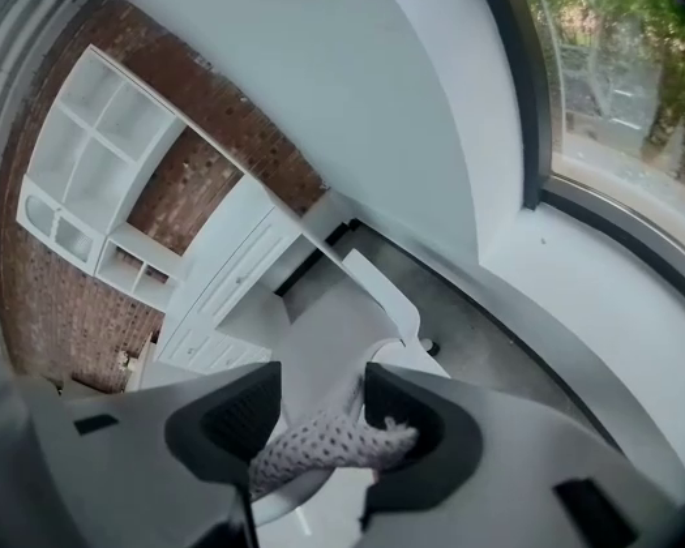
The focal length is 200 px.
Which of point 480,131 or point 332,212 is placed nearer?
point 480,131

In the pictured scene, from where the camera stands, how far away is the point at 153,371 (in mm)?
1002

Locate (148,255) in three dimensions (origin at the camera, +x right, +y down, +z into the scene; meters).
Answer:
(-1.042, -0.099, 0.773)

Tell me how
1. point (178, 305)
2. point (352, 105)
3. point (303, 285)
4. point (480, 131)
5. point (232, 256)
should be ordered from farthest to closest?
1. point (303, 285)
2. point (178, 305)
3. point (232, 256)
4. point (352, 105)
5. point (480, 131)

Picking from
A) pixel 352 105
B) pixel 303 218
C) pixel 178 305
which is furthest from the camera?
pixel 303 218

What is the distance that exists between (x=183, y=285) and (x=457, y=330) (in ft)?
4.652

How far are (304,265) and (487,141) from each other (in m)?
1.379

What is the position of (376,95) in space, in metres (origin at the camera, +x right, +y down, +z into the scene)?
(0.068, -0.321, 0.283)

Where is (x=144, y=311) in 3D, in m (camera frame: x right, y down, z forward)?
(-1.550, 0.306, 1.104)

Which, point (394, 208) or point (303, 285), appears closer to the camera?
point (394, 208)

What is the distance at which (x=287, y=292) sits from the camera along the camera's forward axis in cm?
156.6

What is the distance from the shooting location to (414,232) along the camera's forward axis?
0.742m

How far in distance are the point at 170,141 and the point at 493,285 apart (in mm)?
1463

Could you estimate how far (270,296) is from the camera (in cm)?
143.5

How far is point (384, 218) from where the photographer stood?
91.5 cm

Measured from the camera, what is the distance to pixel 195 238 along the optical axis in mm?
1009

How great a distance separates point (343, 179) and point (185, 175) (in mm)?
917

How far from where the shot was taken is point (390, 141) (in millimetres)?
382

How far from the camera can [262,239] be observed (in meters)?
0.653

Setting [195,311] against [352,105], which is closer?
[352,105]

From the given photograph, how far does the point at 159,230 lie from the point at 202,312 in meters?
0.758

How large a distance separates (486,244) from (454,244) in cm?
9.6

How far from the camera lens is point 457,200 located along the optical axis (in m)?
0.373
